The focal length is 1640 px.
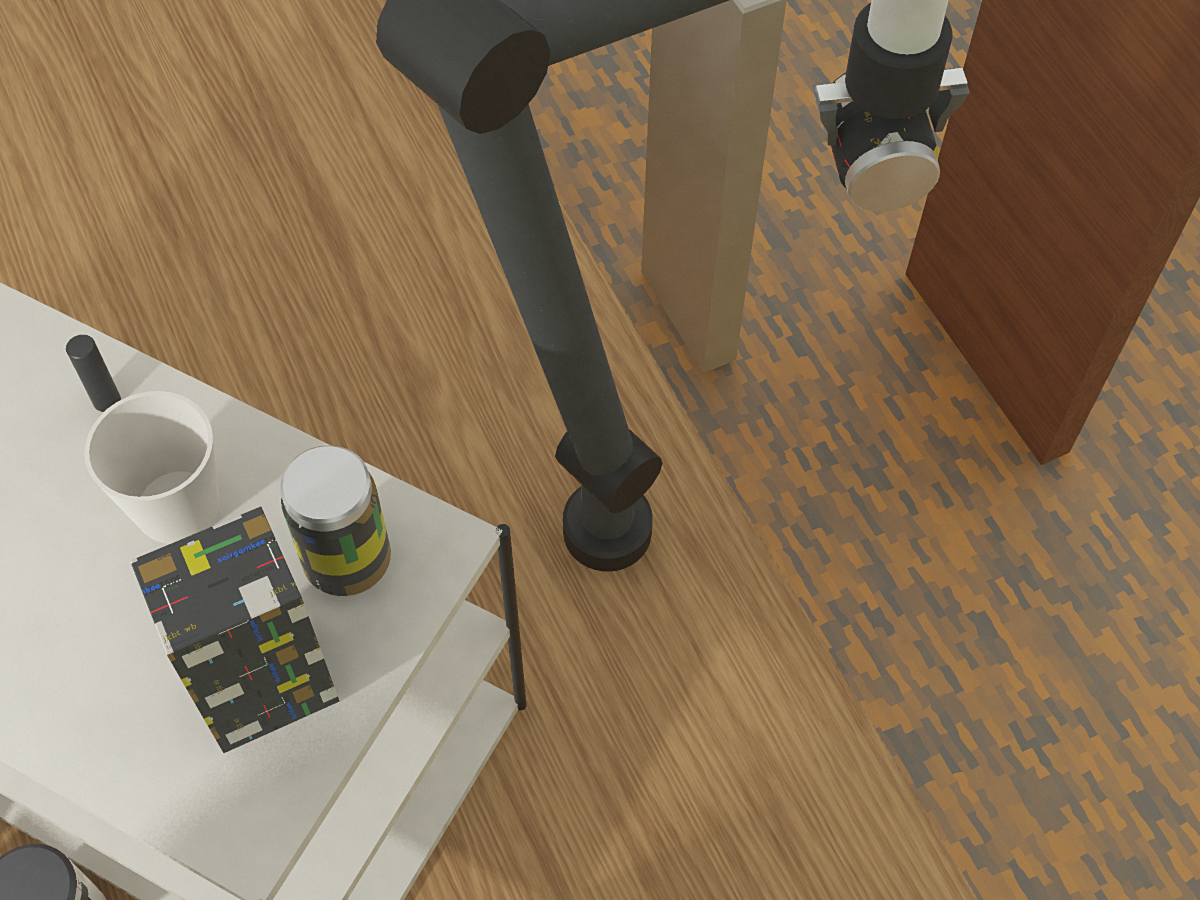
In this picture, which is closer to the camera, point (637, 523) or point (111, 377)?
point (111, 377)

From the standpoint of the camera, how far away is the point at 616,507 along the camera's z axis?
4.573ft

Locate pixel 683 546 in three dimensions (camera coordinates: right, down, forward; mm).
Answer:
(78, 90, 1518)

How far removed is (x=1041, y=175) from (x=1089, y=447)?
1.753 feet

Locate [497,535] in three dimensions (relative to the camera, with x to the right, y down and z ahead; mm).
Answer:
(-72, 60, 1146)

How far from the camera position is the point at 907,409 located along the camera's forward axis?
2.609m

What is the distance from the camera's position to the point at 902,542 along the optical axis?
2491 mm

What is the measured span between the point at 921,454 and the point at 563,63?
3.272 feet

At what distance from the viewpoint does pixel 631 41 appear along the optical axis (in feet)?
9.847

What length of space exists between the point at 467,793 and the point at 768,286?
1.498m

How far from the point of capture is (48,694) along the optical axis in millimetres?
1085

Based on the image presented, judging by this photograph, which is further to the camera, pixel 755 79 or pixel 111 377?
pixel 755 79

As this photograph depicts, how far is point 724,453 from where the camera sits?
2567mm

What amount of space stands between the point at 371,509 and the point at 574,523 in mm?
457

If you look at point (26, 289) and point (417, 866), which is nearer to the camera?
point (417, 866)

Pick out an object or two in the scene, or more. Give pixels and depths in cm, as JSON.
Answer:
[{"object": "cup", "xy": [156, 463], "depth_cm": 115.2}, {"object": "cylinder", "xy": [92, 372], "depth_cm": 114.9}]

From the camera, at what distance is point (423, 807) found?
1379mm

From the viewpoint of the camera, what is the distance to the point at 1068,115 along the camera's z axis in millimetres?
2115
